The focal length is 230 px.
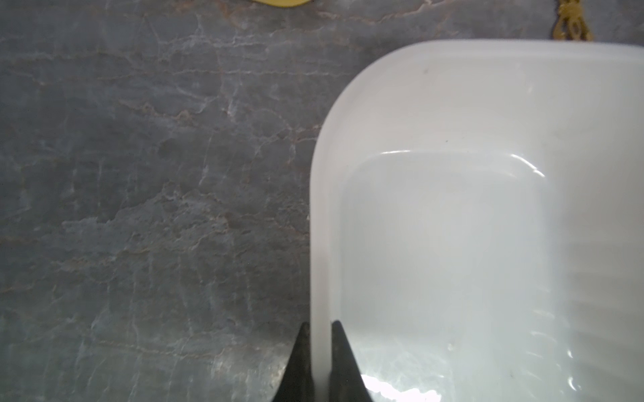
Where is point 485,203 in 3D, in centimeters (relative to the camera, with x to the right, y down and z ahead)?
(10.1, 0.0, 13.7)

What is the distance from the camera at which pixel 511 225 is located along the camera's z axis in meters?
0.136

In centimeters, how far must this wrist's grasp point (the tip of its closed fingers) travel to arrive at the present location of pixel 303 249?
4.8

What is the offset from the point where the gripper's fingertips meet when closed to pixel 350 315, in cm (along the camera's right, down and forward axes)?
(1.7, 1.0, 3.4)

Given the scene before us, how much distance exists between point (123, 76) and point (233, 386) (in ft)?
0.623

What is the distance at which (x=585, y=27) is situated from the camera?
0.499 feet

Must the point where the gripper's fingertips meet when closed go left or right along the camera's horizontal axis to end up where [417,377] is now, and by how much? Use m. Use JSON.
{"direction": "right", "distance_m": 0.055}

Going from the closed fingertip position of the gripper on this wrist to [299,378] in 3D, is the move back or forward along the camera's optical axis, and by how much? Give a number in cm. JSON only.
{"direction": "back", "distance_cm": 3.2}

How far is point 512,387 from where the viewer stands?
126mm

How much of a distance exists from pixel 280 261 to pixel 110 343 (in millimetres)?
106

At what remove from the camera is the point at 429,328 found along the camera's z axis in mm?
129

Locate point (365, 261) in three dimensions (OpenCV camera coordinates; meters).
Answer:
(0.027, 0.033, 0.133)

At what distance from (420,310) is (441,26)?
173 mm

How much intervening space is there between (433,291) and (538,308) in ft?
0.204

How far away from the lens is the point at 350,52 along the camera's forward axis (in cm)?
14.8

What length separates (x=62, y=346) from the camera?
128 mm

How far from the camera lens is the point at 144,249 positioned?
0.439ft

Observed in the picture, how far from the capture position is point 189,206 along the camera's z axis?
13.7 cm

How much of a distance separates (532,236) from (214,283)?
0.632 ft

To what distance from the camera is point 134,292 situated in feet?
0.431

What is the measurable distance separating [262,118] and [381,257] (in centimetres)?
10.9

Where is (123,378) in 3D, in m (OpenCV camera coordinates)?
(-0.111, 0.093, 0.127)
